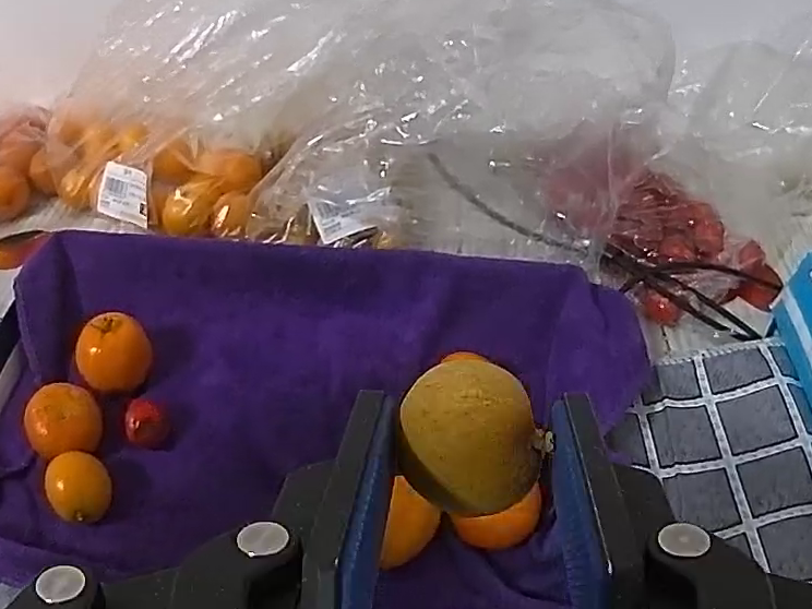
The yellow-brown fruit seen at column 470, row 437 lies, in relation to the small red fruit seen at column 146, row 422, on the right side of it in the image.
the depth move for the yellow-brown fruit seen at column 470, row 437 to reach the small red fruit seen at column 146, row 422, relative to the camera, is farther
